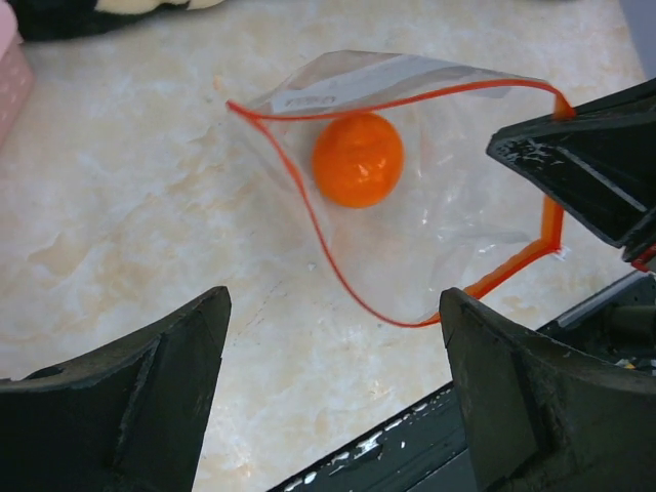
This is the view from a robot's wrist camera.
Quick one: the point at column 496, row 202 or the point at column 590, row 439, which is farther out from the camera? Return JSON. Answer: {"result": "point at column 496, row 202"}
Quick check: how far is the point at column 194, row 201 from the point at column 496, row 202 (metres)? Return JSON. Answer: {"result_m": 0.329}
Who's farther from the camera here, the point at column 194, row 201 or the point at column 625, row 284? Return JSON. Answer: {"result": "point at column 625, row 284"}
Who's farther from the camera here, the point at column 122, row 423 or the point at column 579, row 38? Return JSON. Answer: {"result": "point at column 579, row 38"}
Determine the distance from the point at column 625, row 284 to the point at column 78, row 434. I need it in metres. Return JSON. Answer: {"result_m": 0.621}
